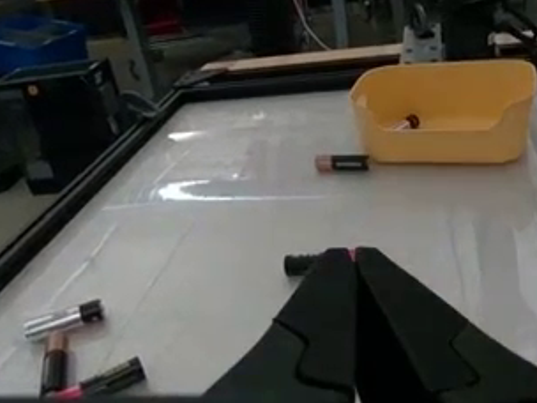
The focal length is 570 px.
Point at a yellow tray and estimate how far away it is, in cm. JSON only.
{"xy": [470, 98], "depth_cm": 54.0}
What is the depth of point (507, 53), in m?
0.668
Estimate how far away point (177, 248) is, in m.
0.443
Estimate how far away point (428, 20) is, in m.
0.708
